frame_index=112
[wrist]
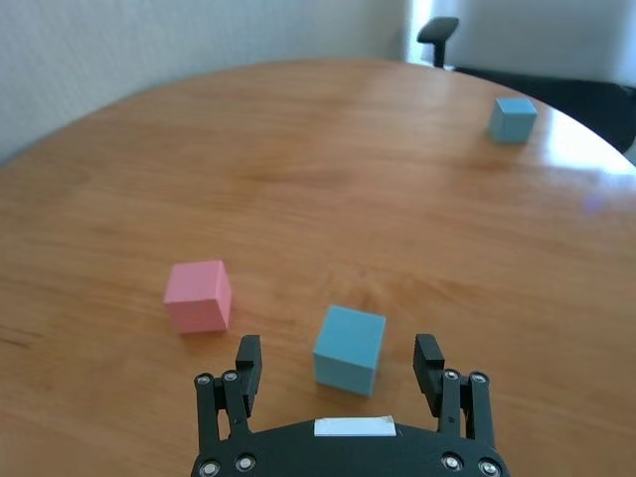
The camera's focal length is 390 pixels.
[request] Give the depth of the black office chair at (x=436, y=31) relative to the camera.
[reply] It's roughly 1115 millimetres from the lens.
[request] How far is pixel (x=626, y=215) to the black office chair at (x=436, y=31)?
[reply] My estimate is 1024 millimetres.
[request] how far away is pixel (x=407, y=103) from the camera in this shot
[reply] Somewhere near 437 millimetres.
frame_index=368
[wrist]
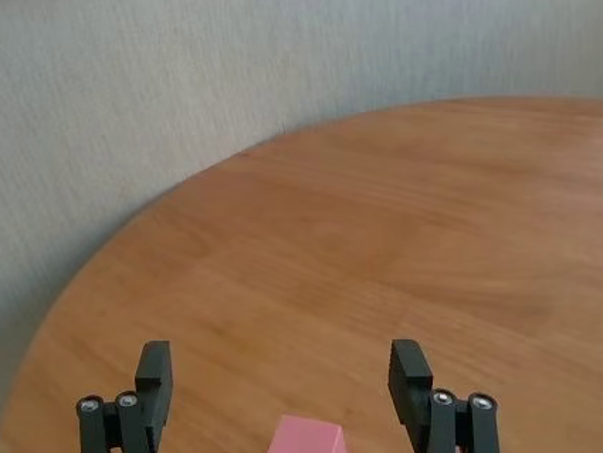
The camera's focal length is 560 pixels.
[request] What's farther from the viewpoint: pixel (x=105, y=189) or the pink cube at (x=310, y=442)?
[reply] Pixel (x=105, y=189), I'd say.
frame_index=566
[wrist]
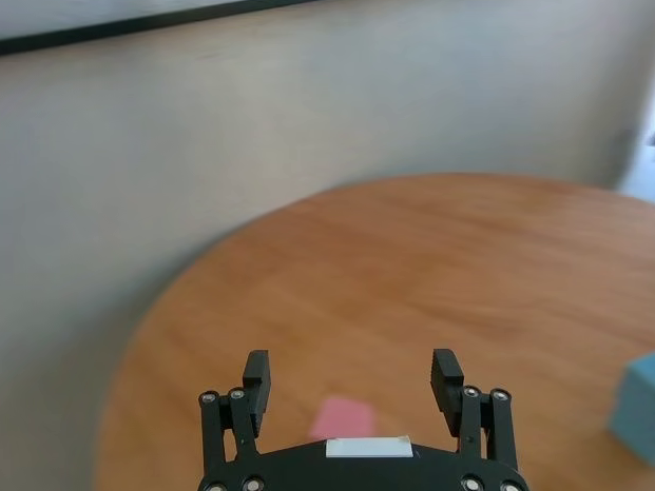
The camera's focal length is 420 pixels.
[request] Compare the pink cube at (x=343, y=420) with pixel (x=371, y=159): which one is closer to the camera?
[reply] The pink cube at (x=343, y=420) is closer.
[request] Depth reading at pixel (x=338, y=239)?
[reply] I'd say 485 millimetres.
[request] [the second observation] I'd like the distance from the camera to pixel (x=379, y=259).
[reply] About 407 millimetres.
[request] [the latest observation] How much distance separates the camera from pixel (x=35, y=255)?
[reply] The camera is 422 millimetres from pixel (x=35, y=255).
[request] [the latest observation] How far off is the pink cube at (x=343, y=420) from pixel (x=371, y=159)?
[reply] ~452 millimetres
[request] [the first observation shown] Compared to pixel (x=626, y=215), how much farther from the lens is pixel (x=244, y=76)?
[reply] Approximately 245 millimetres.
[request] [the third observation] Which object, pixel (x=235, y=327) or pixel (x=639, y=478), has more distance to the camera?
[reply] I think pixel (x=235, y=327).
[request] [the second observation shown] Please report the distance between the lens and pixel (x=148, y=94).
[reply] 500 millimetres or so.
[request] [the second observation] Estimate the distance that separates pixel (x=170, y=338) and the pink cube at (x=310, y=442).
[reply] Straight line: 150 millimetres.
